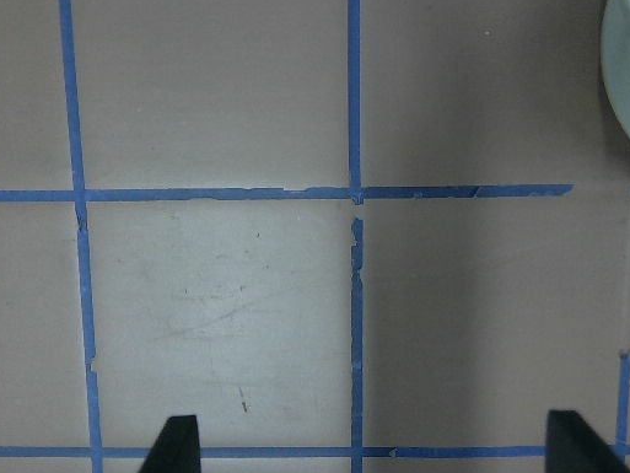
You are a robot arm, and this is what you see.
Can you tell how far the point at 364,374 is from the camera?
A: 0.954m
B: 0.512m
B: 0.512m
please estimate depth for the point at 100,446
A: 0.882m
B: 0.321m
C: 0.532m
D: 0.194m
C: 0.532m
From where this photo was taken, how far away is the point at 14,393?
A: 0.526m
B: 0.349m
A: 0.526m
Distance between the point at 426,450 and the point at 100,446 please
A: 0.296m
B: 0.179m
A: 0.296m
